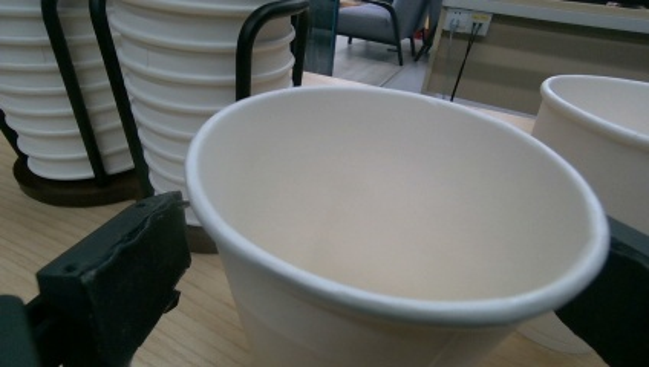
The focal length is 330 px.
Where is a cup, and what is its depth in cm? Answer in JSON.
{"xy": [398, 199], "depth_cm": 10.8}
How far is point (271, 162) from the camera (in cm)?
9.5
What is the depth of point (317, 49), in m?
1.800
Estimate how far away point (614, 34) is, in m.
1.167
